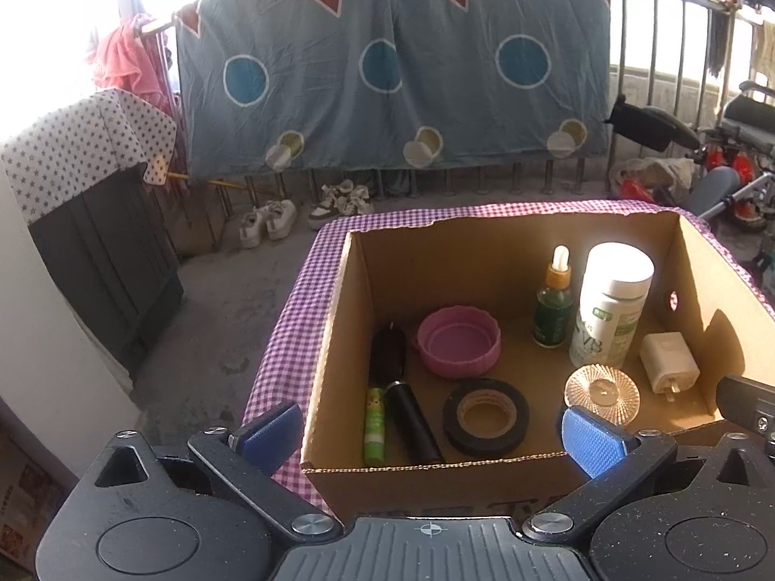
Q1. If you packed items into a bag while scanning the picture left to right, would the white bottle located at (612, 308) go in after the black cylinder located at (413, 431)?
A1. Yes

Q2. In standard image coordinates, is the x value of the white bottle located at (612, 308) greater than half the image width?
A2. Yes

